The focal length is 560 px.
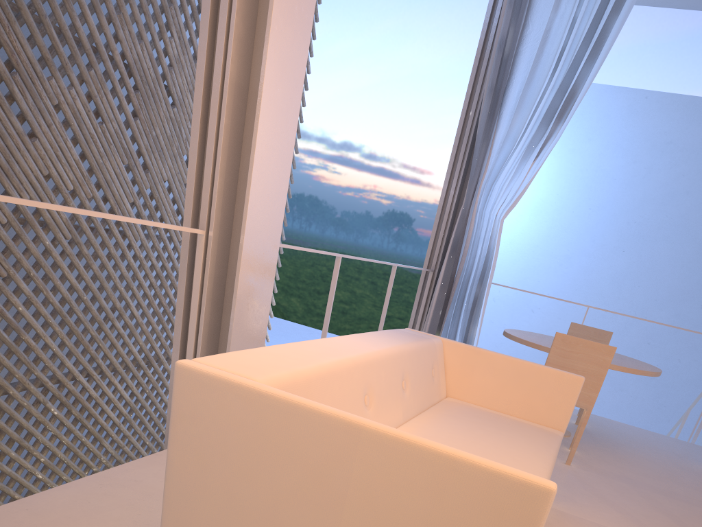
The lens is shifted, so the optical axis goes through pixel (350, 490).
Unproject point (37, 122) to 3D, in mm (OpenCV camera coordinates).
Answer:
(-1333, -1562, 2397)

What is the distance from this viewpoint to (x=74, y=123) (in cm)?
256

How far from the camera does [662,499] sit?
1.81 metres

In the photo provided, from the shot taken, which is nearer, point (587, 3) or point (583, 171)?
point (587, 3)

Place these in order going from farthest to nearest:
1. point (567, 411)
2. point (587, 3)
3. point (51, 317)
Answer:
point (51, 317) → point (587, 3) → point (567, 411)

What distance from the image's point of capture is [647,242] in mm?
7618

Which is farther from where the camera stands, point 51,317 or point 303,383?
point 51,317

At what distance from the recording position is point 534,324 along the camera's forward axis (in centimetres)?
847

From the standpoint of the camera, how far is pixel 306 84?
4.48 m

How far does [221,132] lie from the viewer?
3.73 feet

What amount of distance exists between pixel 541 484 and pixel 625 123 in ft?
29.3

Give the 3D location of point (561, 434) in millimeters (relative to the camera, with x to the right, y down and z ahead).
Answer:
(540, -145, 1450)

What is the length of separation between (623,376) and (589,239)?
77.7 inches

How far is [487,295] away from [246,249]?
188 centimetres

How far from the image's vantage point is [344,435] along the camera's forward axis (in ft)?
2.17

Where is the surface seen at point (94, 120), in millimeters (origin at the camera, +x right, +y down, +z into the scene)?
(-1205, -1741, 2655)

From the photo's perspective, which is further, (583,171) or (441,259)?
(583,171)

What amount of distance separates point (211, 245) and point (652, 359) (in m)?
8.29

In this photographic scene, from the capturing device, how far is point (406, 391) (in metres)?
1.25

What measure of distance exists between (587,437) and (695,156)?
23.3ft

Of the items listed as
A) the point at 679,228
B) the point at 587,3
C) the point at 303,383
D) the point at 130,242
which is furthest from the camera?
the point at 679,228

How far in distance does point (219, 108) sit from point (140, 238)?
2.40m

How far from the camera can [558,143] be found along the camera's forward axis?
7.69m
